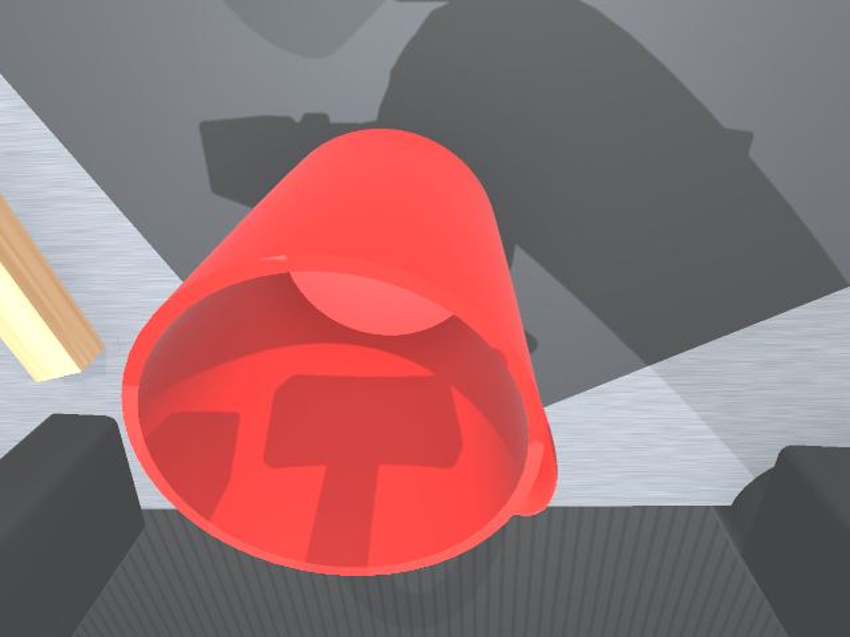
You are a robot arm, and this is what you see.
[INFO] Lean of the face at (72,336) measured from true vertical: 0 degrees
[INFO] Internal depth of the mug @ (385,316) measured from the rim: 106mm
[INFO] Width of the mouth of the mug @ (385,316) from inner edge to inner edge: 81mm
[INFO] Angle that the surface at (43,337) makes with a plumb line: 90 degrees
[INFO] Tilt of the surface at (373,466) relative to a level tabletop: 90 degrees
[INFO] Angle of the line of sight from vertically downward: 30 degrees
